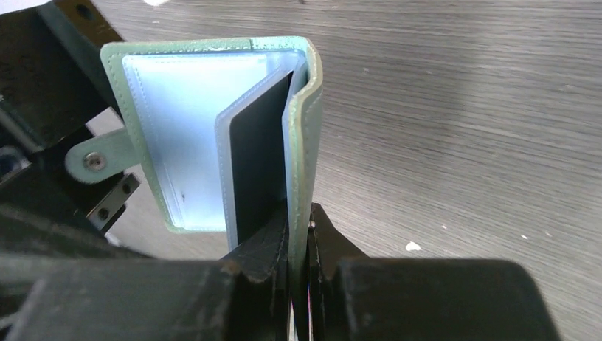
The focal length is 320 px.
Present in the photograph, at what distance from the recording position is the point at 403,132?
0.720 feet

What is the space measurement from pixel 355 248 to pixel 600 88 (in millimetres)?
165

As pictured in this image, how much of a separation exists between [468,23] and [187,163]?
181mm

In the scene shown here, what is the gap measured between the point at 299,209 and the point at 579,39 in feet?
0.582

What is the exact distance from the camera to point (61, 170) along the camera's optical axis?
0.151 meters

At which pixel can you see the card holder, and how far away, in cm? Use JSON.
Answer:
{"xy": [206, 120], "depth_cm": 14.4}

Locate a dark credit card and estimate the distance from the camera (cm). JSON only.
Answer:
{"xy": [259, 161], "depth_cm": 10.9}

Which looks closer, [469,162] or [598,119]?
[598,119]

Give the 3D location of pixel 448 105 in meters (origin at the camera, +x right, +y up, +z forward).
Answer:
(0.094, 0.042, 0.200)

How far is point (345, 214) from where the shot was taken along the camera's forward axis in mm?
255

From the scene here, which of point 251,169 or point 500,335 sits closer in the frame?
point 500,335

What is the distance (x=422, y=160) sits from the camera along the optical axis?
0.214 m

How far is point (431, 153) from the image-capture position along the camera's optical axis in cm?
21.0

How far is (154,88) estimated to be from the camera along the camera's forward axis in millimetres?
134

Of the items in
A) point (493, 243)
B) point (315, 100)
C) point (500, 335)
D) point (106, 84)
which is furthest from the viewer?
point (493, 243)

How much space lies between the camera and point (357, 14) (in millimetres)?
228

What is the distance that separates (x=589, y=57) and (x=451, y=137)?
7.6 cm

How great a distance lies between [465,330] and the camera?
3.0cm

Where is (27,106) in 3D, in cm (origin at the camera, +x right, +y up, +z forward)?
(-11.1, 2.6, 13.1)
